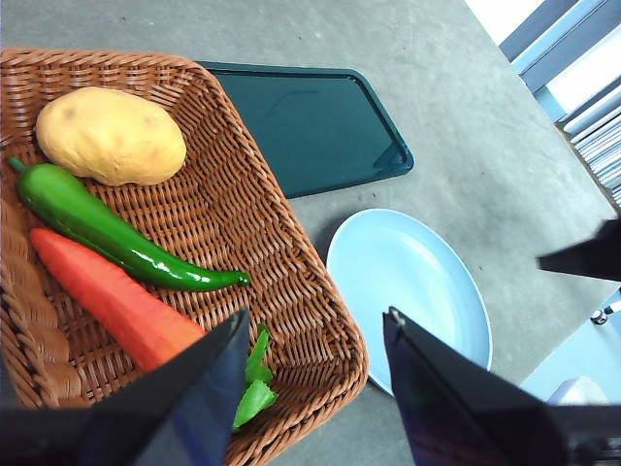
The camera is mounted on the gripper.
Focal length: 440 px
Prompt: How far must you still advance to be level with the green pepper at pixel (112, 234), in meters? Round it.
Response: 0.15 m

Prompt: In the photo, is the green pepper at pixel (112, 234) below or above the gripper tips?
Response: above

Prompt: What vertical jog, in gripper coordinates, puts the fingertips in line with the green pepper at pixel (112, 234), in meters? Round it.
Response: down 0.03 m

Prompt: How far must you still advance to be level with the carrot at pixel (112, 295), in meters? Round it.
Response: 0.12 m

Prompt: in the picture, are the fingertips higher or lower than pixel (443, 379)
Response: higher

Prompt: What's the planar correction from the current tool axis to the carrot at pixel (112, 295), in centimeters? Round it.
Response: left 12 cm, down 6 cm

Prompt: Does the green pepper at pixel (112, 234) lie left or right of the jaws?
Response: left

